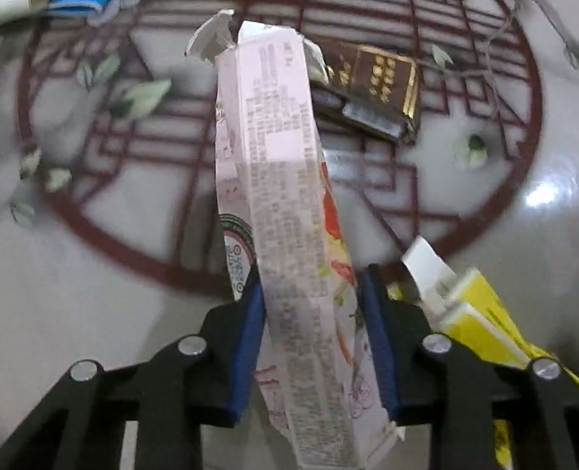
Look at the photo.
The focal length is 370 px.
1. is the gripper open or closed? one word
open
2. Estimate the distance that separates the spot at (508,242) and the long pink carton at (286,238).
14.9 centimeters
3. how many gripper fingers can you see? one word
two
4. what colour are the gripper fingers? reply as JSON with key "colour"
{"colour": "black"}
